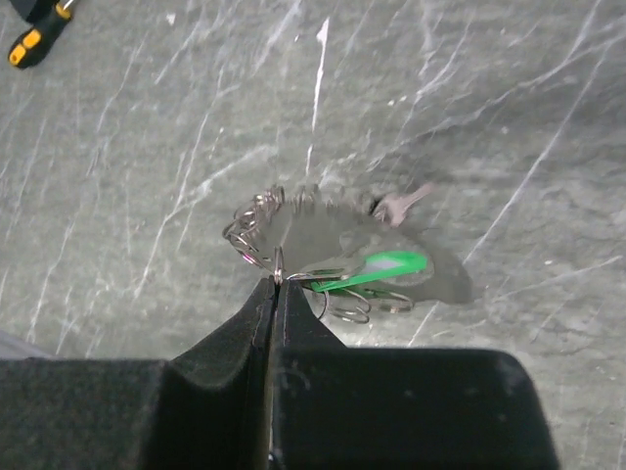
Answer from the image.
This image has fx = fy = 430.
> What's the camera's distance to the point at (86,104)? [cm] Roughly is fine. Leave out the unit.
50
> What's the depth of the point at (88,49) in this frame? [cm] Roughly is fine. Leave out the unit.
49
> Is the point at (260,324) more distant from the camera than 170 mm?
no
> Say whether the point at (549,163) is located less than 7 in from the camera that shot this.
no
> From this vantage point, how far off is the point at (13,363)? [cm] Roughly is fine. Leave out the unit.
3
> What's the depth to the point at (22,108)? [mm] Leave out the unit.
544
